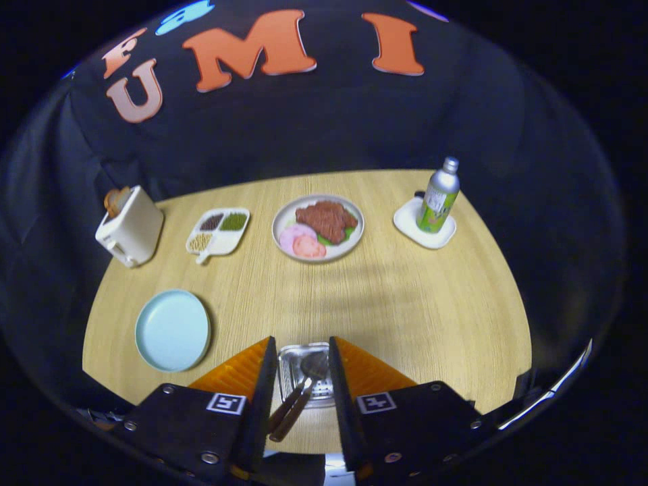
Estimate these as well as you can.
Query: Tell me the distance between the camera and the bottle at (439, 197). No need to be exact.
Result: approx. 37 cm
Query: Which is closer to the camera if you compare the toaster at (131, 225) and the empty pale blue plate at (172, 329)?
Result: the empty pale blue plate
Query: Which one is less deep in the scene, the divided dish at (219, 231) or the table at (406, 304)?
Result: the table
Query: Give me the range from the camera to the spot at pixel (229, 93). No need to be exact.
Result: approx. 45 cm
